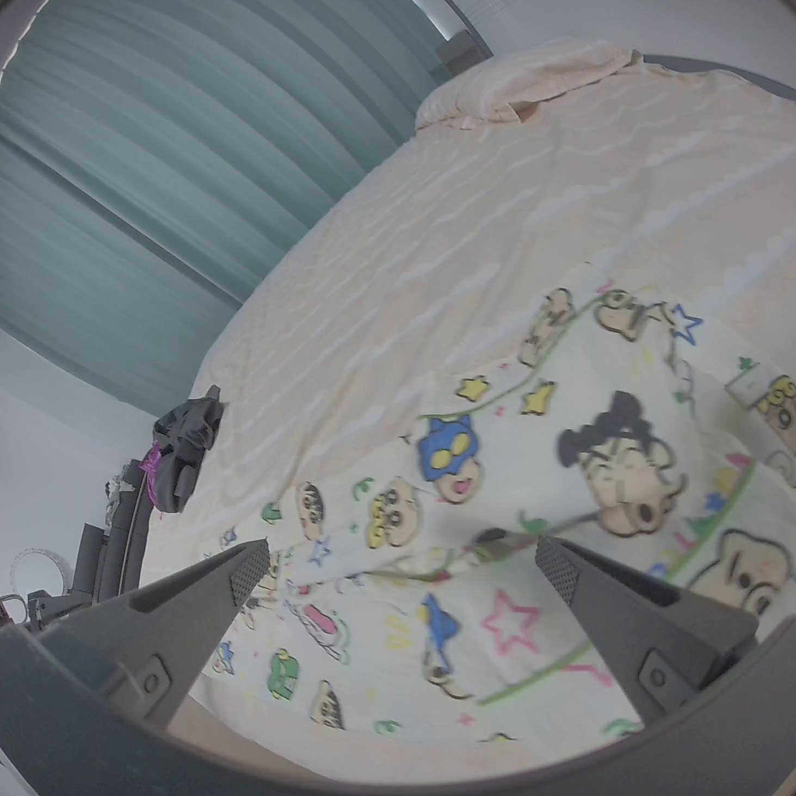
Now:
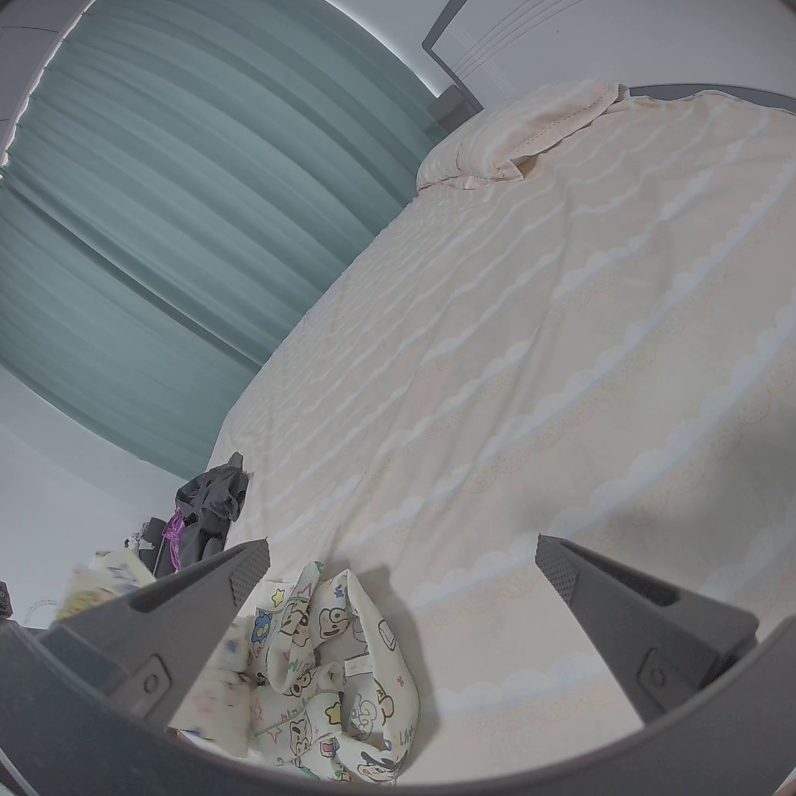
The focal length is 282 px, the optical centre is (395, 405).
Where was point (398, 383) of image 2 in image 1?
[371, 305]
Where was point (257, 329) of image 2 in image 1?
[240, 266]
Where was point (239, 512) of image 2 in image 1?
[214, 439]
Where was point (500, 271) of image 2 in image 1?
[482, 203]
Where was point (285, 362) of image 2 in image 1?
[267, 296]
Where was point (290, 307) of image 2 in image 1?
[275, 243]
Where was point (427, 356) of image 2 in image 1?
[402, 279]
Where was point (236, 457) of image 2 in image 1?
[214, 390]
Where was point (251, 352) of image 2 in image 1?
[234, 290]
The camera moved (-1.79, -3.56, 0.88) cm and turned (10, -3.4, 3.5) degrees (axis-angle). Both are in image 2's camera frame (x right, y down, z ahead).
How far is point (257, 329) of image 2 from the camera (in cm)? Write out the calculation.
Same point in image 1: (240, 266)
Lens distortion: too large to triangulate
Depth by eye ≈ 152.4 cm
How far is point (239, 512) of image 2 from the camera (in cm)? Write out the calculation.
Same point in image 1: (214, 439)
Lens distortion: too large to triangulate
Depth by eye ≈ 55.8 cm
